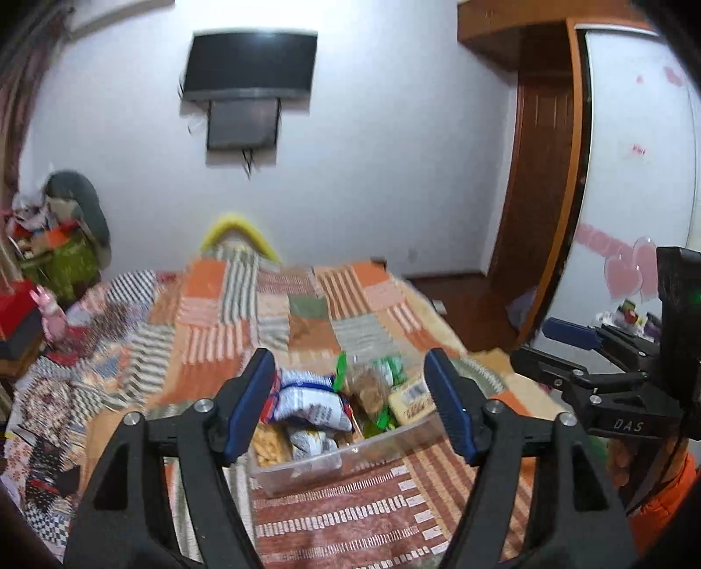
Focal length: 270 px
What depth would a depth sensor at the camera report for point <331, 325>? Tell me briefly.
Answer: 0.68 metres, roughly.
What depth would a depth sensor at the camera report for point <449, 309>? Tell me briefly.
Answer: 1.82 metres, roughly.
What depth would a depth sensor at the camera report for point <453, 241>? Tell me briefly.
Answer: 2.11 metres, roughly.
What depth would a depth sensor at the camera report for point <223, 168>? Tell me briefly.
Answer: 1.30 metres, roughly.
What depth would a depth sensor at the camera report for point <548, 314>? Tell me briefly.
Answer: 1.15 metres, roughly.
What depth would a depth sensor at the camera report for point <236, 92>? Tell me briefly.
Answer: 1.06 metres, roughly.
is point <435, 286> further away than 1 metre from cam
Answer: Yep.
